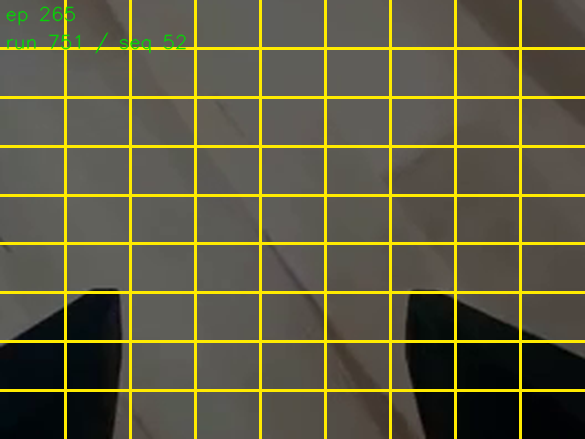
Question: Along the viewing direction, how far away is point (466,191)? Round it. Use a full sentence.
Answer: From the viewpoint of this photo, point (466,191) is 27 cm away.

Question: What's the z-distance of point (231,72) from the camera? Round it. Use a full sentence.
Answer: Measured from the camera, point (231,72) is 28 cm away.

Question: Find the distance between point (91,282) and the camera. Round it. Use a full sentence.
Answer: Measured from the camera, point (91,282) is 27 cm away.

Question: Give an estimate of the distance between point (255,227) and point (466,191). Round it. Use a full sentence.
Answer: The actual distance between point (255,227) and point (466,191) is close to 8 cm.

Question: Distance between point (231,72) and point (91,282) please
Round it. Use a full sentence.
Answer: Measured point to point, point (231,72) and point (91,282) are 10 cm apart.

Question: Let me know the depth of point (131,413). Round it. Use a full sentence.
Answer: In camera coordinates, point (131,413) has a depth of 26 cm.

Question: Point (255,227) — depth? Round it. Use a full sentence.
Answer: Relative to the camera, point (255,227) sits at a depth of 27 cm.

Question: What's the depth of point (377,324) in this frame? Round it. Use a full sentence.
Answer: The depth of point (377,324) is 26 cm.

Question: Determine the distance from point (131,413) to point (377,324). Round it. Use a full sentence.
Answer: The 3D distance between point (131,413) and point (377,324) comes to 10 cm.

